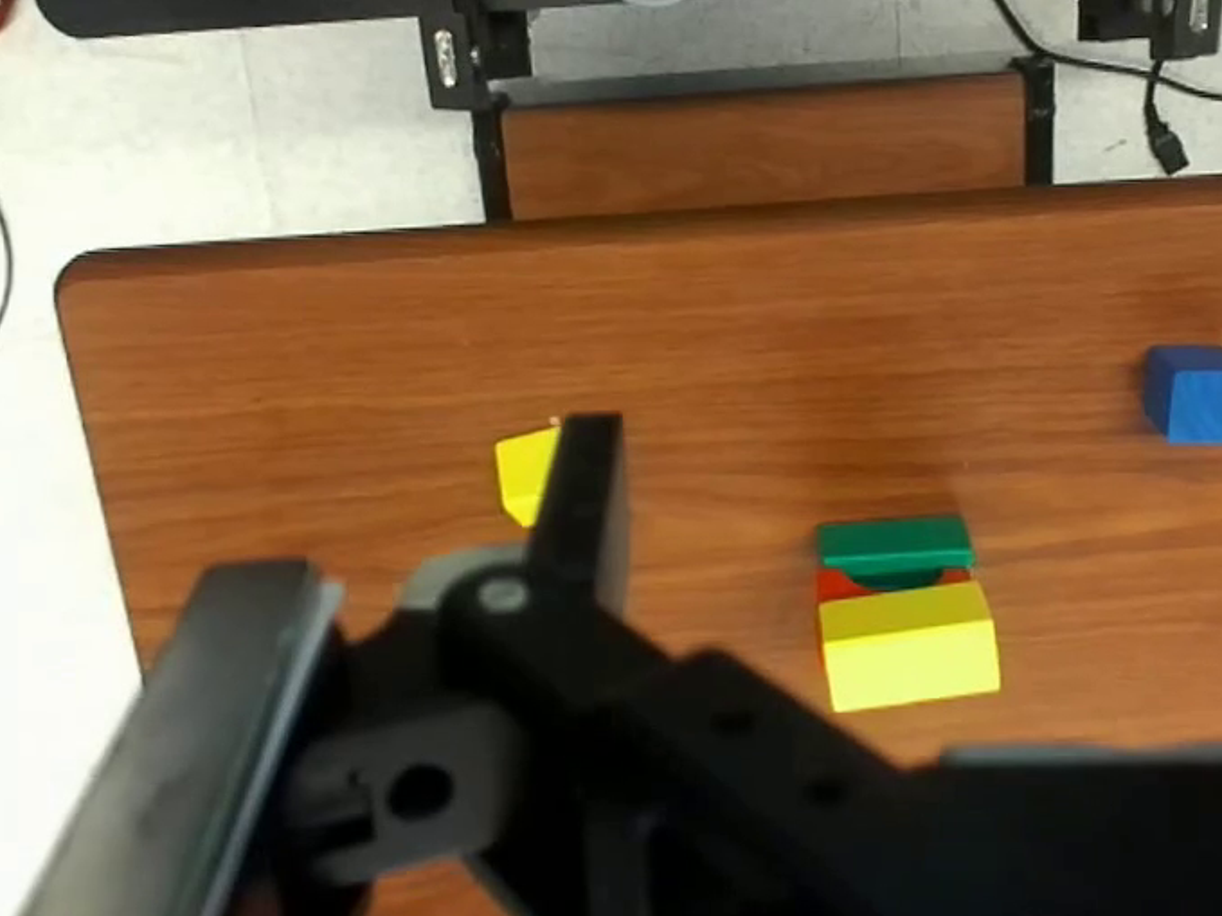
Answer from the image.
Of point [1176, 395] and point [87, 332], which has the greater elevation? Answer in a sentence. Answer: Point [1176, 395] is higher.
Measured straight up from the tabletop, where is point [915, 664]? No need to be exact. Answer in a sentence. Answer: It's 0.07 m up.
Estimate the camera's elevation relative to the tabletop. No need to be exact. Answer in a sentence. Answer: The camera is at 0.50 m.
